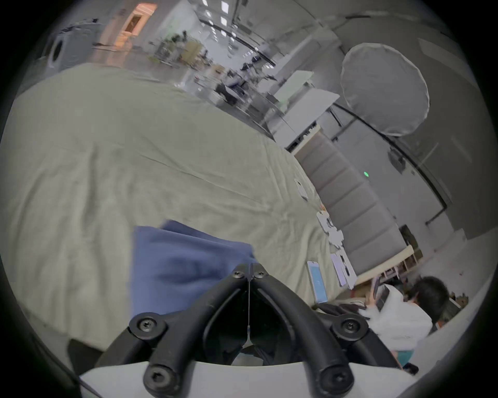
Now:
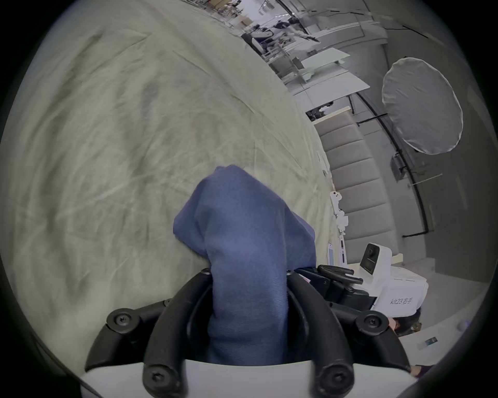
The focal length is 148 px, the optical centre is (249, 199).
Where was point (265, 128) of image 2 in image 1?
[212, 186]
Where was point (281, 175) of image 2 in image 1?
[228, 216]
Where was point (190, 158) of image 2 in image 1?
[153, 220]
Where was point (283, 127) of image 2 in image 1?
[238, 175]
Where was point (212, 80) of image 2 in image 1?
[166, 167]
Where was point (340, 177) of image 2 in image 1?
[329, 195]
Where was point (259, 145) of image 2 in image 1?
[204, 200]
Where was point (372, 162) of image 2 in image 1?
[353, 169]
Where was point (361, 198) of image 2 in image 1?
[352, 207]
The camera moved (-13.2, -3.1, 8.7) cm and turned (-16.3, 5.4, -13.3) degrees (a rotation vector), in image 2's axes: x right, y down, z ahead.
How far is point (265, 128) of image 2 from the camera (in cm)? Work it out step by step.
Same point in image 1: (212, 186)
Lens distortion: too large to triangulate
Depth ≈ 24.5 cm
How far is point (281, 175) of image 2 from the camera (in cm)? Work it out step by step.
Same point in image 1: (228, 216)
Lens distortion: small
With the camera's turn undone = (228, 216) rotated by (16.3, -5.4, 13.3) degrees = (215, 167)
Parallax in x = 215 - 281 = -66 px
Pixels from centre = 215 - 249 = -34 px
Depth = (focal length * move right - pixels from centre * move ahead) / parallax = (148 * (-13.2) - (-34) * 8.7) / (-66) = (-1953.6 - (-295.8)) / (-66) = -1657.8 / (-66) = 25.1 cm
